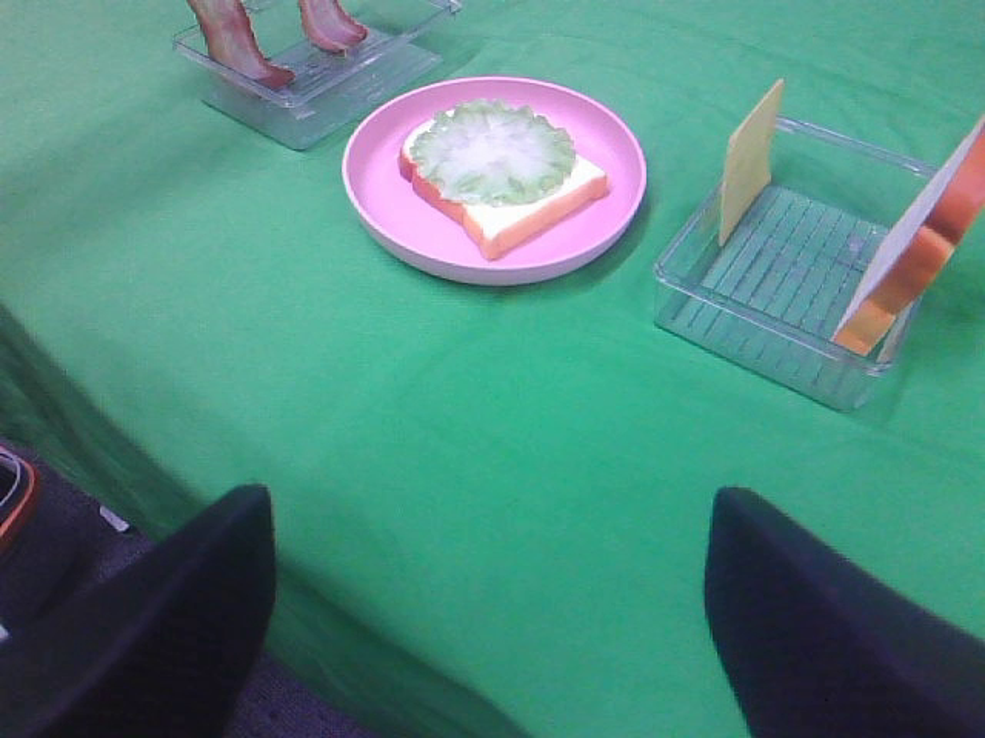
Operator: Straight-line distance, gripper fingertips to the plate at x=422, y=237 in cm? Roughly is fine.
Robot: The distance from the fingertips to the plate at x=422, y=237 is 40 centimeters.
